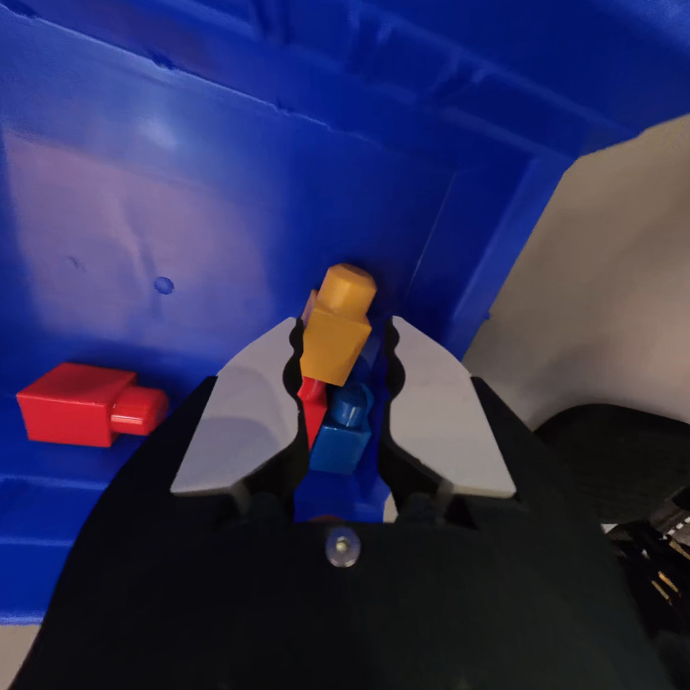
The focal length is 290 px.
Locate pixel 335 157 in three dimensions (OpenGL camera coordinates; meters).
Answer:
(-0.005, 0.087, -0.134)

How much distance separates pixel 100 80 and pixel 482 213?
0.163 meters

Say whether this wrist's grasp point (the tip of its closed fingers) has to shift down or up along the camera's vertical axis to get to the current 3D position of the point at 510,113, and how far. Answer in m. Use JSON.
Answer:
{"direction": "up", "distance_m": 0.054}

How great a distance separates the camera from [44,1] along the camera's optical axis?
0.093 meters

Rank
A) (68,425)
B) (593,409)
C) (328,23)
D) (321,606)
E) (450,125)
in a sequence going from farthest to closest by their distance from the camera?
1. (593,409)
2. (68,425)
3. (450,125)
4. (328,23)
5. (321,606)

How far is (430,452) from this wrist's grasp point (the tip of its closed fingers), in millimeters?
85

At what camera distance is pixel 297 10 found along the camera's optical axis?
0.064 meters

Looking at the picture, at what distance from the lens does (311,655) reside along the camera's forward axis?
38 millimetres

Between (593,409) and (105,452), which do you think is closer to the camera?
(105,452)

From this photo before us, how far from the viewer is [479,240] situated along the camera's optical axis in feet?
0.395

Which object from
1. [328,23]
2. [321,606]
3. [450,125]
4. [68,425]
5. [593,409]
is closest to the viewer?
[321,606]

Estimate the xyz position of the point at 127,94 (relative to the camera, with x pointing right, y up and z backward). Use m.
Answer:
(-0.088, 0.102, -0.117)

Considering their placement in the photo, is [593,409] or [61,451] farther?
[593,409]

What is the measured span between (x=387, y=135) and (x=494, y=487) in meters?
0.134

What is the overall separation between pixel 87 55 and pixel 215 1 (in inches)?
3.34

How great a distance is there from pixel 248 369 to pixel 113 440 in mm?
130

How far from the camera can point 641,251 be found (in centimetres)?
17.4

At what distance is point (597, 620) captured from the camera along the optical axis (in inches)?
1.74

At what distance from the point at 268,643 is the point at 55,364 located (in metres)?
0.208

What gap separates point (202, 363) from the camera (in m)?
0.180

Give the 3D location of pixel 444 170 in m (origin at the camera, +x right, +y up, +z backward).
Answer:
(0.048, 0.085, -0.141)

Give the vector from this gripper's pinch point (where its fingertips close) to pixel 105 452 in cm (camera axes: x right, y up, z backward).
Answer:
(-13.5, -7.1, -2.0)

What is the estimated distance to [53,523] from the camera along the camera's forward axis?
132 mm

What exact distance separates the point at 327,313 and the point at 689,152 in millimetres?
205

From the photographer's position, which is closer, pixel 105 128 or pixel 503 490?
pixel 503 490

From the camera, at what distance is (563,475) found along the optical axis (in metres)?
0.064

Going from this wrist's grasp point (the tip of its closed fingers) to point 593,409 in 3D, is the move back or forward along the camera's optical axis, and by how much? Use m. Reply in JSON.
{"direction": "forward", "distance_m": 0.083}
